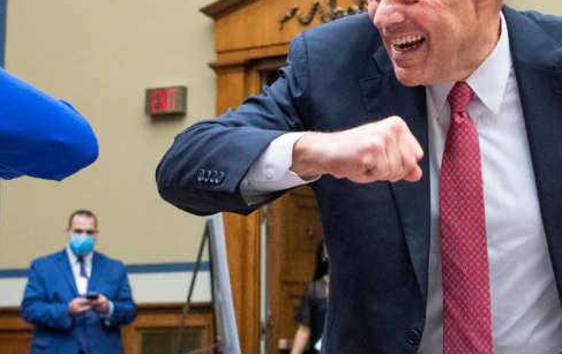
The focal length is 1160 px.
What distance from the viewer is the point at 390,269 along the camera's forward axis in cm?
158

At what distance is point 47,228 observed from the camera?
792 centimetres

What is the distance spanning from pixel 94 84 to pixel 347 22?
620 centimetres

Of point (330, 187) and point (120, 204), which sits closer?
point (330, 187)

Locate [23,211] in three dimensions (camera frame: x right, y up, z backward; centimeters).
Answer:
(-179, -24, -802)

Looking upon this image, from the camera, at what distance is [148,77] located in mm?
7614

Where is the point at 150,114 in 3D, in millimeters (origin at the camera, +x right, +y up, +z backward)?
(-853, 408, -7543)

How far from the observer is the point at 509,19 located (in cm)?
175

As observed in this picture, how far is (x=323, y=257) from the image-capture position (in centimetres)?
666

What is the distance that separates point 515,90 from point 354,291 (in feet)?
1.28

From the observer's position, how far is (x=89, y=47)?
25.9ft

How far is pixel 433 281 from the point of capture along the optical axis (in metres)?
1.61

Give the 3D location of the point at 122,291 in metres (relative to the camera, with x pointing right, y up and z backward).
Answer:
(-0.92, -0.66, -6.70)

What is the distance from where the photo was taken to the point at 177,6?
24.9ft

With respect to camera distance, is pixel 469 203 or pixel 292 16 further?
pixel 292 16

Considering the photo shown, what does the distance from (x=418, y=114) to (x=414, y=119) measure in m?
0.01

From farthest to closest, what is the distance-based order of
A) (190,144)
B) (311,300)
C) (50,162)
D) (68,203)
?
(68,203) → (311,300) → (190,144) → (50,162)

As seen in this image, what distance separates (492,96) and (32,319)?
16.9 feet

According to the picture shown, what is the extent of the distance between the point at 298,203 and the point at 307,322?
104cm

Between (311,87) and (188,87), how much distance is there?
5798 mm

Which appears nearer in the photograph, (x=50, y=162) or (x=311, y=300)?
(x=50, y=162)

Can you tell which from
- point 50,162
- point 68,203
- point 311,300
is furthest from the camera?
point 68,203

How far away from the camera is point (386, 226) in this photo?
1.59 metres
